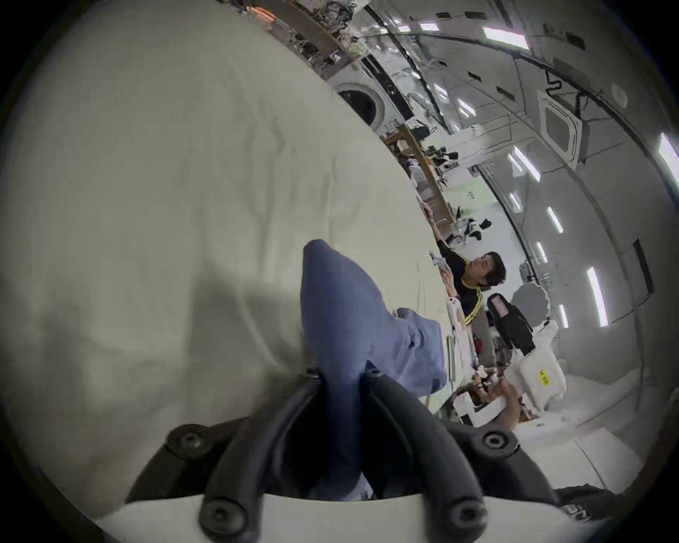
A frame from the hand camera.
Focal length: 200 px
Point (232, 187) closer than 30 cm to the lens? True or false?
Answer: True.
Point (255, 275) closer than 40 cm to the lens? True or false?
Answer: True.
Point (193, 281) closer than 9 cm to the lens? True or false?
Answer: False.
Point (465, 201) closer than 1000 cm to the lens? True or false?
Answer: True.
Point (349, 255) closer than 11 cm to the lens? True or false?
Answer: False.
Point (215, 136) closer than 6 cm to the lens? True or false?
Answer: False.
